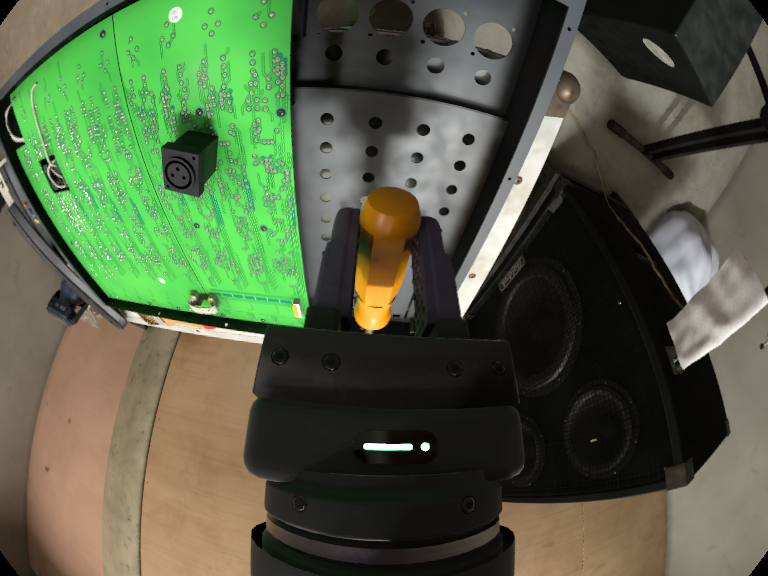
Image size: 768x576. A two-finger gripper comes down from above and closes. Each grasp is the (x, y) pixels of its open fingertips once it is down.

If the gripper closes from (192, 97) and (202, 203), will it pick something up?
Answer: Yes

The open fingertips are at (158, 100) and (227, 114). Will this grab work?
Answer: No

